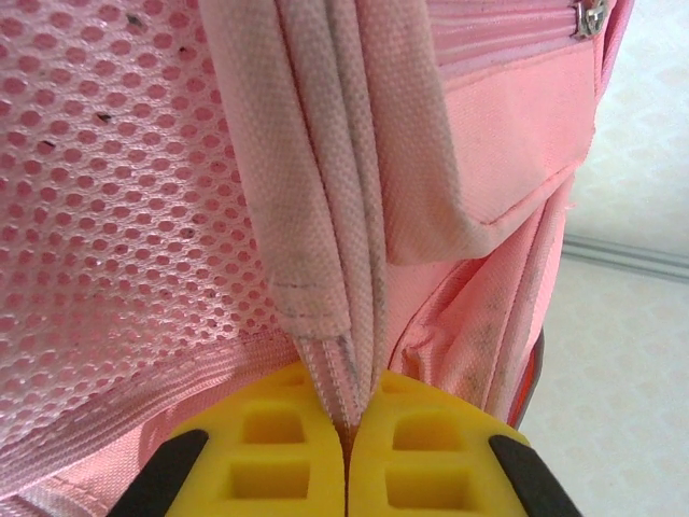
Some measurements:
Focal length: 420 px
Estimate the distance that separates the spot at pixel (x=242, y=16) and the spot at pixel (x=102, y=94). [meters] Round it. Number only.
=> 0.03
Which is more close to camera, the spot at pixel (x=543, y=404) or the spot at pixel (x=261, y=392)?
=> spot at pixel (x=261, y=392)
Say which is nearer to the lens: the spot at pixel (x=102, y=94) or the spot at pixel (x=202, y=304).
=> spot at pixel (x=102, y=94)
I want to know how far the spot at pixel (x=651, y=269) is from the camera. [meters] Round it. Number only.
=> 0.70
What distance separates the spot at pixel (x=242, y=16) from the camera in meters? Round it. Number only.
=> 0.05
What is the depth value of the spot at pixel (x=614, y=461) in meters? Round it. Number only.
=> 0.62
